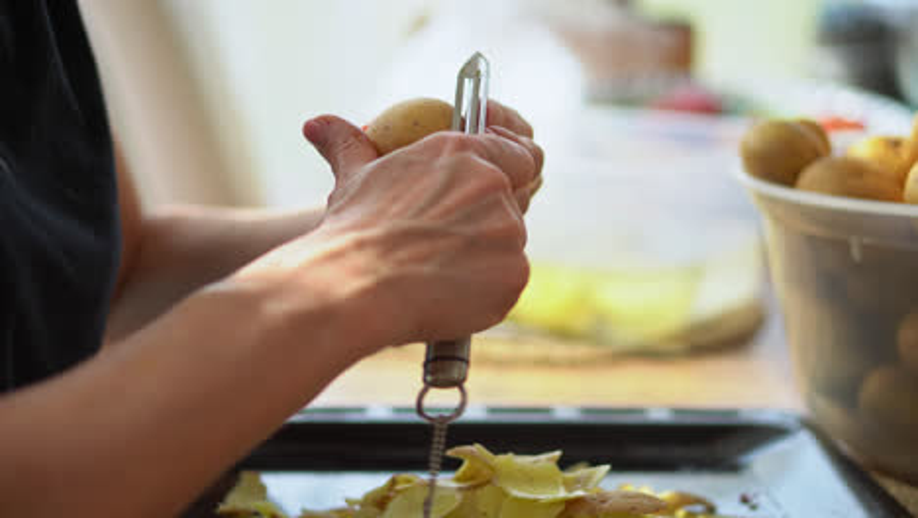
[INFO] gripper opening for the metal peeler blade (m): 0.014
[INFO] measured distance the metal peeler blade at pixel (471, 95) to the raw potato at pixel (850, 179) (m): 0.227
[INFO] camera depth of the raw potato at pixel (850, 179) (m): 0.729
